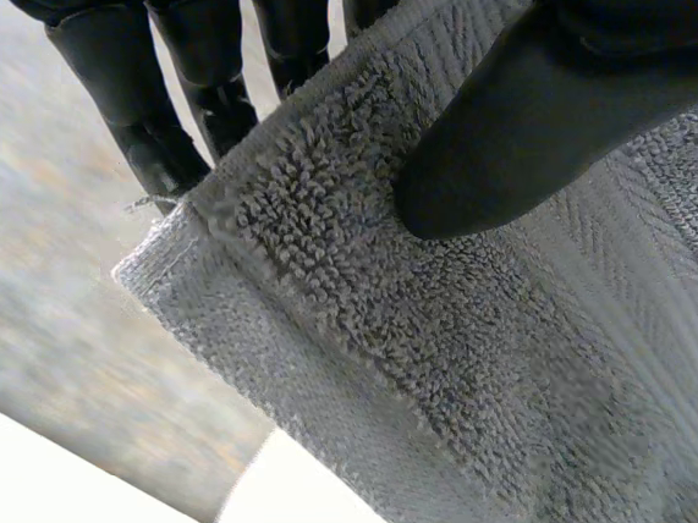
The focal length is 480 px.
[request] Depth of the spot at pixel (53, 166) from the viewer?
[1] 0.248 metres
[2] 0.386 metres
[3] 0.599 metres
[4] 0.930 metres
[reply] [3] 0.599 metres
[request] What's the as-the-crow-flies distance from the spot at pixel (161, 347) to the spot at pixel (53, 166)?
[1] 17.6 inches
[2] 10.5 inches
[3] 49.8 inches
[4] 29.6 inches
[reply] [2] 10.5 inches
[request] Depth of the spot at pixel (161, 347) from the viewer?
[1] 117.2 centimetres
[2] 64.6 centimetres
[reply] [2] 64.6 centimetres
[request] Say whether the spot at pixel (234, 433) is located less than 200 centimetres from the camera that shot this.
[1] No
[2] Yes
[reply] [2] Yes
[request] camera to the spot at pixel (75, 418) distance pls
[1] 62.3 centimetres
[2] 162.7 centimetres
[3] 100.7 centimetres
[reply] [1] 62.3 centimetres
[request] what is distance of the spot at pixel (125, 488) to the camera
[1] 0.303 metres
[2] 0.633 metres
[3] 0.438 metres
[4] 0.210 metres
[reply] [2] 0.633 metres
